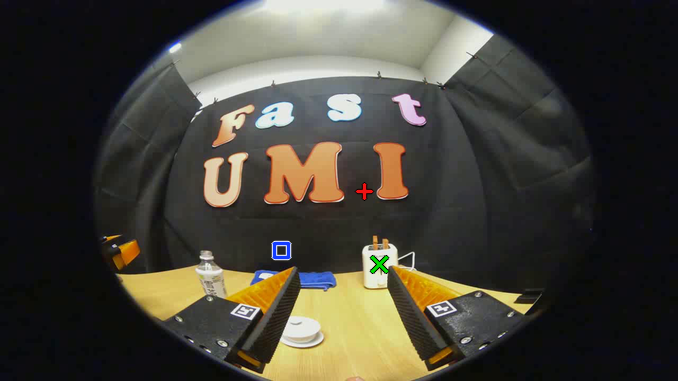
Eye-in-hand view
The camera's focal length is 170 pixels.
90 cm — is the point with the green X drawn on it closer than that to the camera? Yes.
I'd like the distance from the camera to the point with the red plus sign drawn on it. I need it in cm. 77.6 cm.
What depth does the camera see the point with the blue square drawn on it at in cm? 69.4 cm.
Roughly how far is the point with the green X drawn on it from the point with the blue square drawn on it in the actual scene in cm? 43.9 cm.
